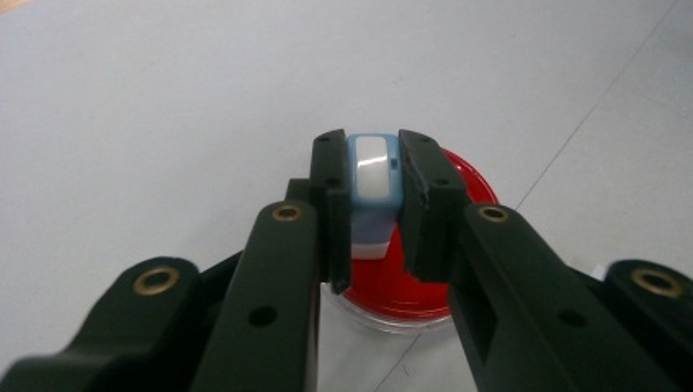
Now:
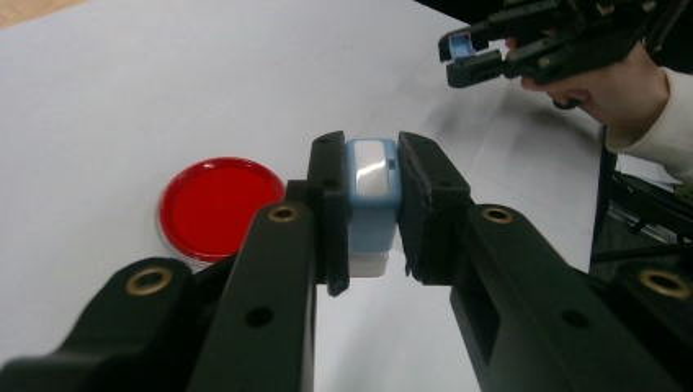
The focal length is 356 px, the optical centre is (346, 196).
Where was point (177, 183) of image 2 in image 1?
hidden
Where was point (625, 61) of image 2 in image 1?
out of view
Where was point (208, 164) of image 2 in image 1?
hidden
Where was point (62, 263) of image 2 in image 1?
hidden
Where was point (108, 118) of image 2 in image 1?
[239, 71]
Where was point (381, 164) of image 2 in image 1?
moved
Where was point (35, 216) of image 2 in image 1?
[150, 206]
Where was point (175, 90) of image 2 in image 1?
[321, 34]
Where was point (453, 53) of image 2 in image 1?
out of view
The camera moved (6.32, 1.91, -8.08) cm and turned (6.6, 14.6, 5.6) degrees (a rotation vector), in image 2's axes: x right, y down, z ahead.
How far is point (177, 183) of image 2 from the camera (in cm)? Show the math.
Same point in image 1: hidden, so can't triangulate
Depth by eye: about 21.8 cm
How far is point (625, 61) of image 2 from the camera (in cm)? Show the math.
Same point in image 1: out of view, so can't triangulate
Depth by eye: about 25.8 cm
